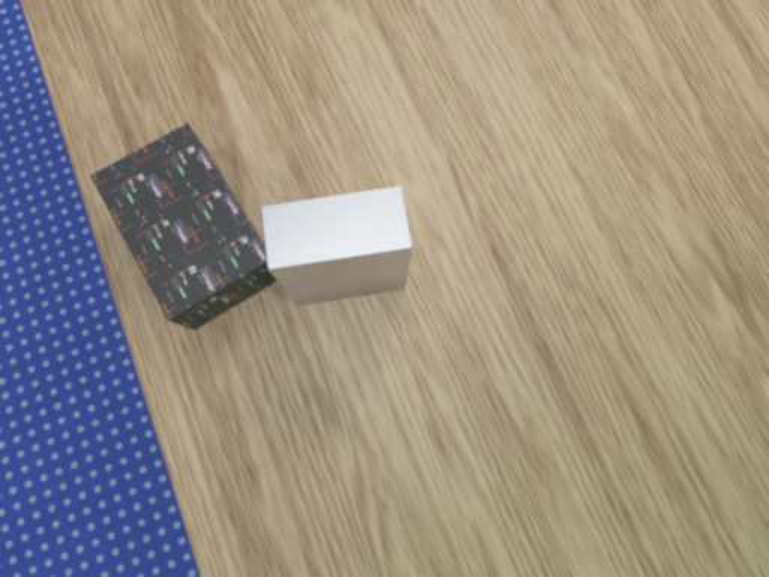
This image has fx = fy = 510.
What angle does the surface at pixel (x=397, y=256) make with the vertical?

Around 1 degree

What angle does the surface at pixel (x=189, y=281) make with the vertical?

Around 90 degrees

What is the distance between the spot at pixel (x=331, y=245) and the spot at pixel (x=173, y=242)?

Around 197mm

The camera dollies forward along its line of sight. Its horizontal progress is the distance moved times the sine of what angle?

Around 12 degrees

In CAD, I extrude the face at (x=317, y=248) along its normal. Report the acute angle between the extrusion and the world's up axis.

Around 0 degrees

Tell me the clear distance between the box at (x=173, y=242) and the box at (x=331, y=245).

Around 14mm

